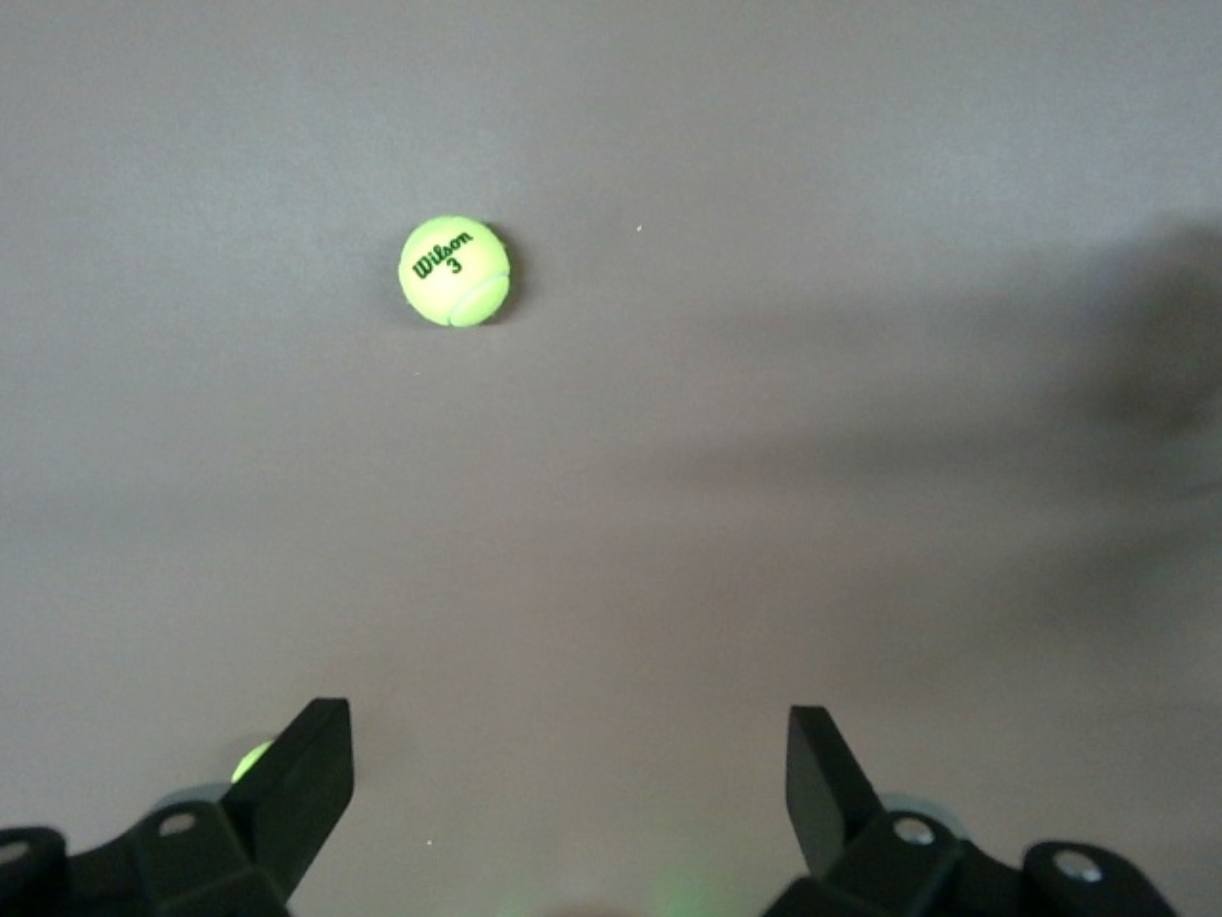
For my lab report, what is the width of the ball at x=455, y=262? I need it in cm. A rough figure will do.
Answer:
approx. 7 cm
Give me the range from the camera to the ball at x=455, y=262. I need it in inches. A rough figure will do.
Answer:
approx. 18 in
